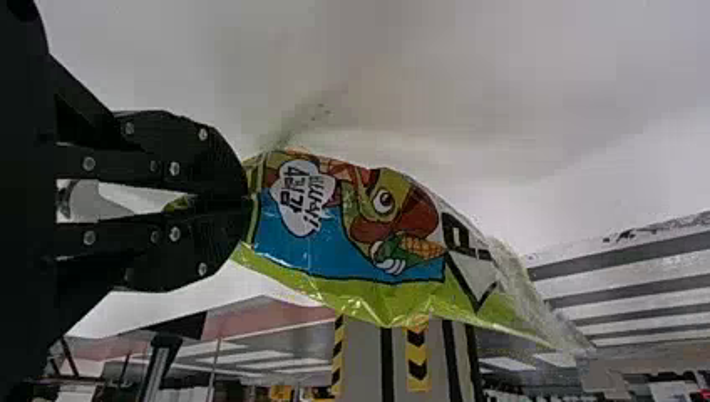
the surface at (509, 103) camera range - 11.0 inches
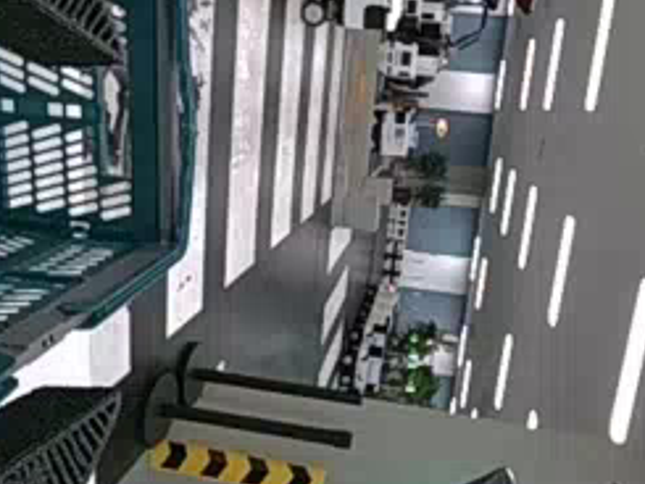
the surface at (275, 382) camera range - 112.8 inches
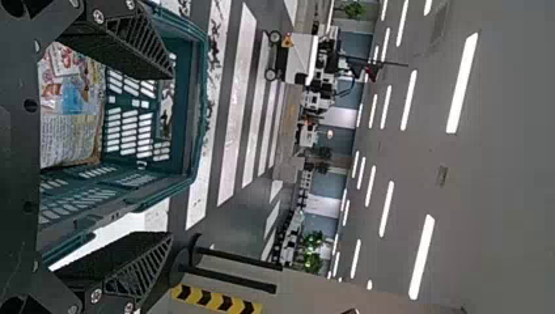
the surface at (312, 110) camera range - 394.8 inches
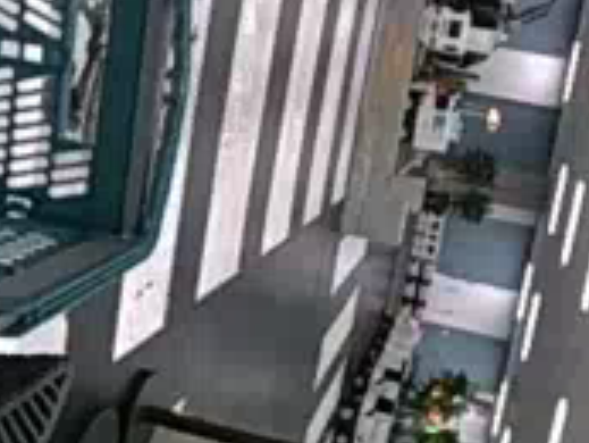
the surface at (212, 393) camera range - 154.7 inches
